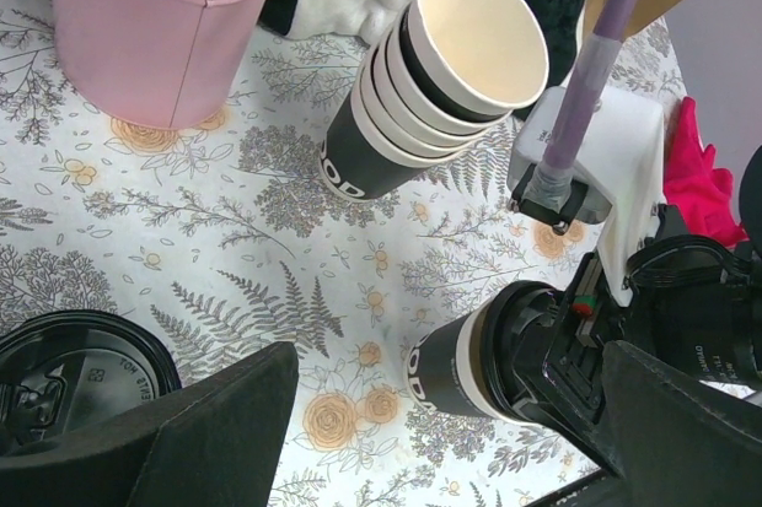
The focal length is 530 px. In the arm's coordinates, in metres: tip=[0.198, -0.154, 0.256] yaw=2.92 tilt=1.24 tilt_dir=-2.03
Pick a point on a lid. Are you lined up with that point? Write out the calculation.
Lid: at (79, 366)
Spot straight below the gripper: (243, 396)
Error right in the picture ≈ -0.092 m
Error up in the picture ≈ 0.008 m
Picture right, in the arm's axes = (cos(yaw), sin(yaw)) = (cos(2.92), sin(2.92)) = (-0.976, 0.220)
Picture up, in the arm's axes = (-sin(yaw), cos(yaw)) = (-0.220, -0.976)
Move = error right × picture right + error up × picture up = -0.092 × (-0.976, 0.220) + 0.008 × (-0.220, -0.976) = (0.088, -0.028) m
Target = tip + move = (0.198, -0.154) + (0.088, -0.028) = (0.286, -0.182) m
Distance to move = √(0.088² + (-0.028)²) = 0.092 m
Lined up (within 0.02 m)? 0.092 ≥ 0.02, so no
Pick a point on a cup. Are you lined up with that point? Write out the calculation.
Cup: at (477, 59)
Spot straight below the gripper: (243, 396)
Error right in the picture ≈ 0.071 m
Error up in the picture ≈ 0.186 m
Picture right, in the arm's axes = (cos(yaw), sin(yaw)) = (cos(2.92), sin(2.92)) = (-0.976, 0.220)
Picture up, in the arm's axes = (-sin(yaw), cos(yaw)) = (-0.220, -0.976)
Move = error right × picture right + error up × picture up = 0.071 × (-0.976, 0.220) + 0.186 × (-0.220, -0.976) = (-0.110, -0.166) m
Target = tip + move = (0.198, -0.154) + (-0.110, -0.166) = (0.088, -0.320) m
Distance to move = √((-0.110)² + (-0.166)²) = 0.199 m
Lined up (within 0.02 m)? 0.199 ≥ 0.02, so no
